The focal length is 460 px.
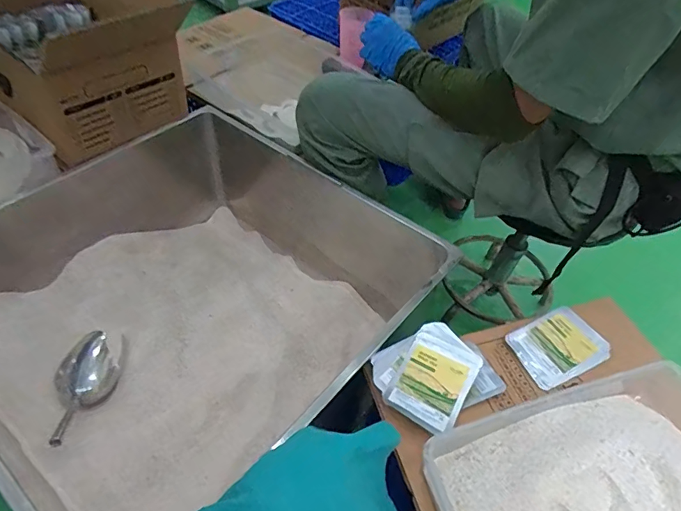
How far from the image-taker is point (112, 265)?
952 millimetres

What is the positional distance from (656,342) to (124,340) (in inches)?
76.88

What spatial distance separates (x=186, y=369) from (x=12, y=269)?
1.757 feet

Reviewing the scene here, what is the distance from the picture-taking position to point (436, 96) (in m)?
0.713

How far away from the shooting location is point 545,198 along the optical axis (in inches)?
27.90

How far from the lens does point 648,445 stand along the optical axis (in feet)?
1.795

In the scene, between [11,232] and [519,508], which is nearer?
[519,508]

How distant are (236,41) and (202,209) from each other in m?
0.460

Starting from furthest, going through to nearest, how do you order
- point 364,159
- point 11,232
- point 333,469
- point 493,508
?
point 11,232, point 364,159, point 493,508, point 333,469

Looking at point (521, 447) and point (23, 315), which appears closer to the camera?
point (521, 447)

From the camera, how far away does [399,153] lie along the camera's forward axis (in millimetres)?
806

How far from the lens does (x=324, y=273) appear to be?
1.078 m

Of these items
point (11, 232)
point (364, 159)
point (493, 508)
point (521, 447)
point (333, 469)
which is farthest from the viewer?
point (11, 232)

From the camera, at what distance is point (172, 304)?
95.0 cm

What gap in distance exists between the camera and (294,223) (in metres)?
1.049

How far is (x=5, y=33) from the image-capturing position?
96.9 cm

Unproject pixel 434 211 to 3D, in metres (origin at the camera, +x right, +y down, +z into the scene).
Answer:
(0.293, -0.138, 1.423)

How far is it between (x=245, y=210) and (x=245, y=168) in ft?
0.351

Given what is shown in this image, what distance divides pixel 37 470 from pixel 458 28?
1.480 m

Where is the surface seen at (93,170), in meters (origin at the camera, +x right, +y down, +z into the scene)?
(-0.462, -0.158, 0.856)

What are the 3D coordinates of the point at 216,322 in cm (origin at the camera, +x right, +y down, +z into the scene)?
(-26.0, 14.0, 95.6)

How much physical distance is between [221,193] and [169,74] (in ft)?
1.058

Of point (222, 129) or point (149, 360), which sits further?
point (222, 129)
